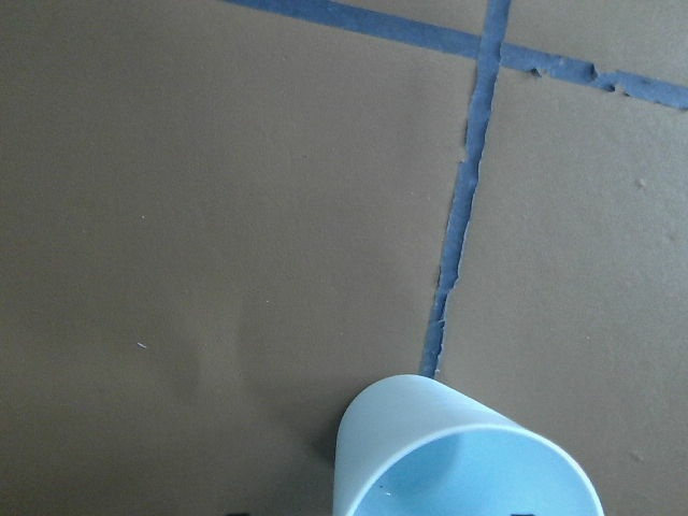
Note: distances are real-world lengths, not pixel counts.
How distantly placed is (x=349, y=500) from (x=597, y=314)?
0.14 m

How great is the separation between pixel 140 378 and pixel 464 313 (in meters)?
0.14

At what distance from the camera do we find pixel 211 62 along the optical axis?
0.20m

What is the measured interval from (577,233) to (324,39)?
0.445ft

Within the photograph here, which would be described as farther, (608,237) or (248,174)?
(608,237)

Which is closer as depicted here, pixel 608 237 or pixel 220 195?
pixel 220 195

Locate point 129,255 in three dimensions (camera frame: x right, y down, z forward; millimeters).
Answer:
(-84, -2, 196)

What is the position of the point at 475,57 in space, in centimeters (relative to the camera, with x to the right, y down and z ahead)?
(5.4, -8.4, 20.8)

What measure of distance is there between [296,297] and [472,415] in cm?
8.2

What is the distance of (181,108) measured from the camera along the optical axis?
194 millimetres

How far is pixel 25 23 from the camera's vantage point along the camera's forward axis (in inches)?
7.29

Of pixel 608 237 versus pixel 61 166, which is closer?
pixel 61 166

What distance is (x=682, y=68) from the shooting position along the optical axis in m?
0.22

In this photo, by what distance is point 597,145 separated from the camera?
21.7cm

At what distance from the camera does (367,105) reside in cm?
20.3

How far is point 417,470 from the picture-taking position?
0.21m

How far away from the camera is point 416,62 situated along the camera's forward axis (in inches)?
8.05

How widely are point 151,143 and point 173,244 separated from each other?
4.0 centimetres

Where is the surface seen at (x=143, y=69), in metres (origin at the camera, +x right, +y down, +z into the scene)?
(-0.077, -0.074, 0.192)

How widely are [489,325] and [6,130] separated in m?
0.21

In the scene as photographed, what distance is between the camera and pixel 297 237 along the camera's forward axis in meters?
0.20
